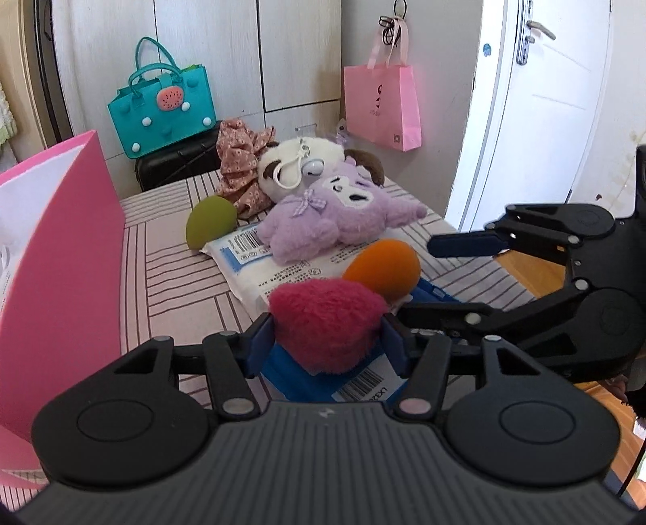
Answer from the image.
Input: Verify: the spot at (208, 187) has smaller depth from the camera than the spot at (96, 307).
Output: no
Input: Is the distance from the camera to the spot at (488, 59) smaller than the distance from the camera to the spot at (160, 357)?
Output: no
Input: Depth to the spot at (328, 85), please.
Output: 110.4 centimetres
